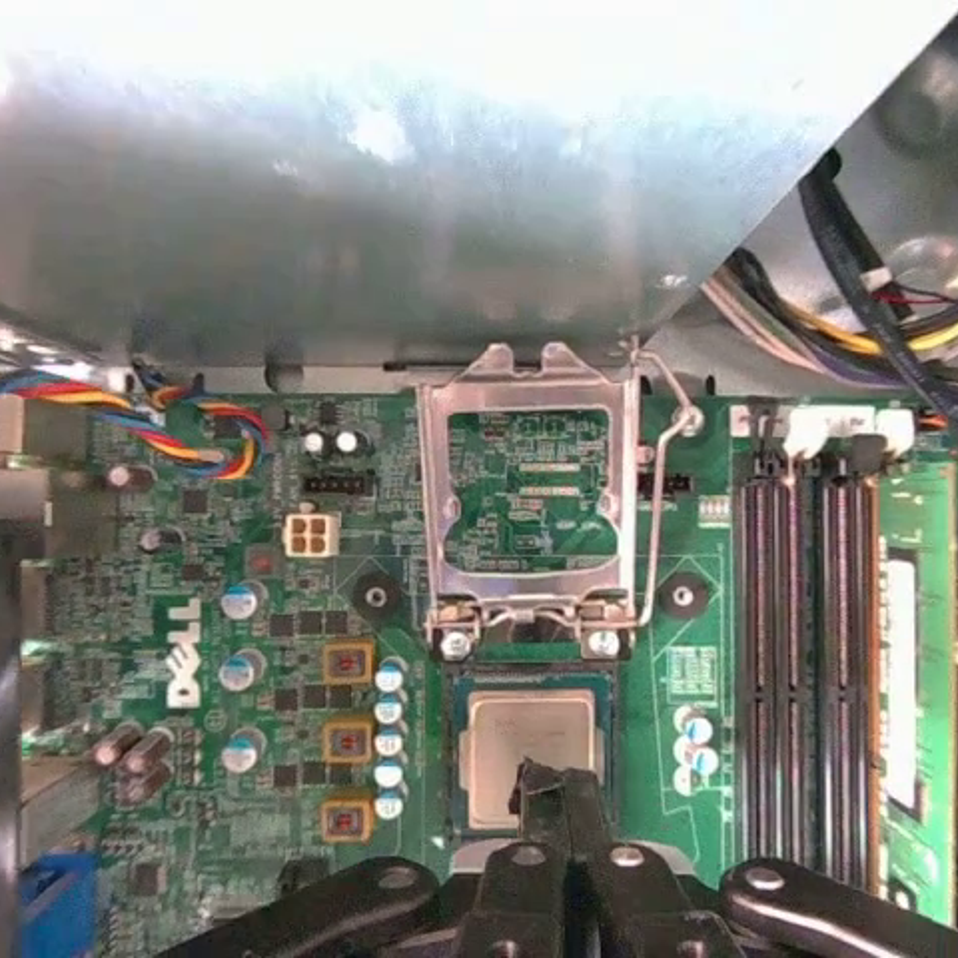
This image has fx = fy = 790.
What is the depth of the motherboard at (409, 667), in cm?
18.1
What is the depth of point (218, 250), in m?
0.116
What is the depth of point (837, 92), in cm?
7.1
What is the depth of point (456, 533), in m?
0.196
